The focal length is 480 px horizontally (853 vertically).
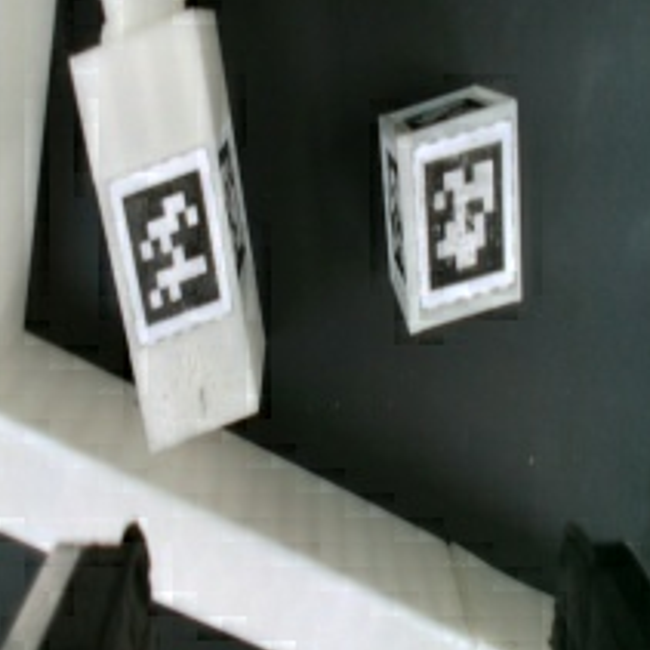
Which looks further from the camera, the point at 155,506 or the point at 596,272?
the point at 596,272

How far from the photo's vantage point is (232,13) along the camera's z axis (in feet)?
0.46

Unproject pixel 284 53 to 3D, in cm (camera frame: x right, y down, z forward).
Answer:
(-1.2, -4.5, 14.4)

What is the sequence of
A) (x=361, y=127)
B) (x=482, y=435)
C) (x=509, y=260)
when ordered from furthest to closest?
(x=482, y=435)
(x=361, y=127)
(x=509, y=260)

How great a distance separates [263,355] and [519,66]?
9.2 centimetres

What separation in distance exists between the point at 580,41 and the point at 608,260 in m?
0.04

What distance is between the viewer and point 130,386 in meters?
0.16

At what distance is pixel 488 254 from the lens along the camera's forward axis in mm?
127

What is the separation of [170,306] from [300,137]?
49 millimetres

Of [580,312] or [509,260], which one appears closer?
[509,260]

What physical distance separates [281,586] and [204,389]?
4.0 cm

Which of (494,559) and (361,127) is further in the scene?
(494,559)

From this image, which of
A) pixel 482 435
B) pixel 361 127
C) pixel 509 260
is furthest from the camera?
pixel 482 435

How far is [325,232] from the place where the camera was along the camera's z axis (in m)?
0.15

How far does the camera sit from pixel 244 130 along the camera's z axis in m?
0.15

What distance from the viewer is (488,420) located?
0.17m

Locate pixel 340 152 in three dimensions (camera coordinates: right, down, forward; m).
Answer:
(0.005, -0.030, 0.150)

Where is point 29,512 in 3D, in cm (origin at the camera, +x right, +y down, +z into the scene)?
(-8.2, 2.9, 13.6)

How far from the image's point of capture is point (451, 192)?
0.12 metres

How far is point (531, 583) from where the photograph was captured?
180 millimetres

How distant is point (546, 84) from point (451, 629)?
0.10 metres

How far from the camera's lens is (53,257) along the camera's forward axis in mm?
152

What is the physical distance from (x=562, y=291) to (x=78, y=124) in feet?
0.51
